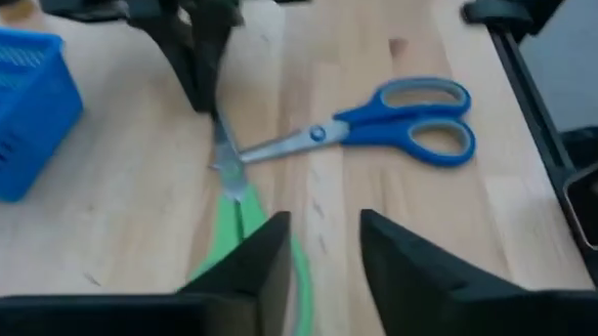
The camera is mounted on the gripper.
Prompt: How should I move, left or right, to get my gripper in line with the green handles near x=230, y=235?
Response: left

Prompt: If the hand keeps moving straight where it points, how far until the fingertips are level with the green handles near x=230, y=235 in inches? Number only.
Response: 3

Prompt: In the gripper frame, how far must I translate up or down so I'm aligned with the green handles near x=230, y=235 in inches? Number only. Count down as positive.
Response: 2

